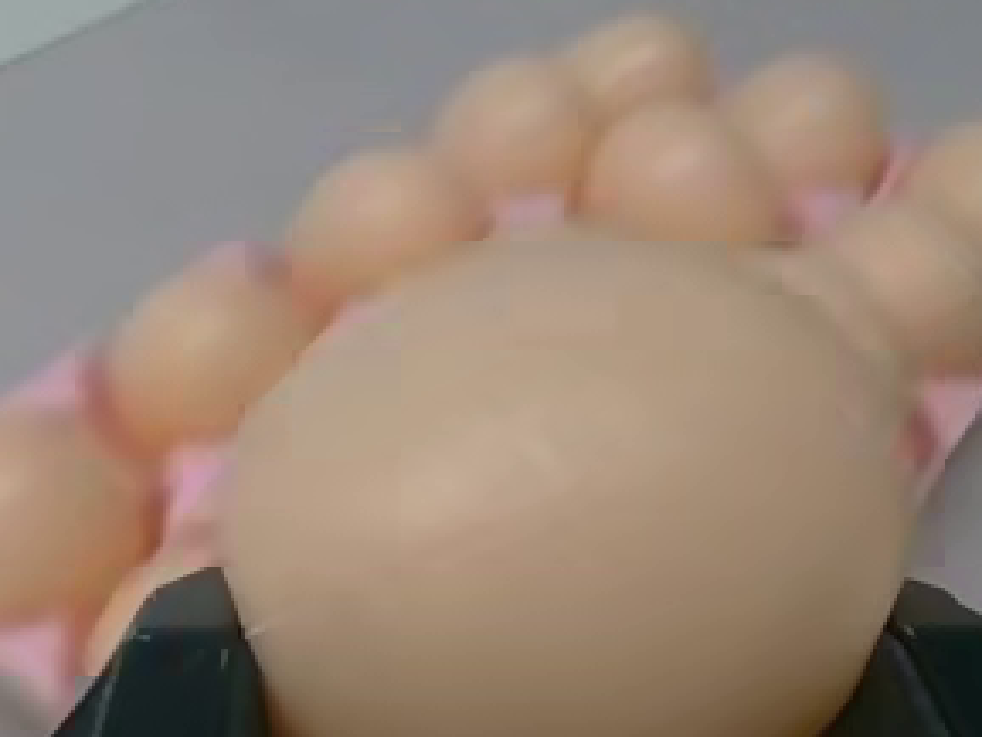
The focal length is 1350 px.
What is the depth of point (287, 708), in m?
0.083
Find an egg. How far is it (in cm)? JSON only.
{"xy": [572, 514], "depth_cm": 7.6}
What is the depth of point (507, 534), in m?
0.076
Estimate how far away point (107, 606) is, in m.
0.184
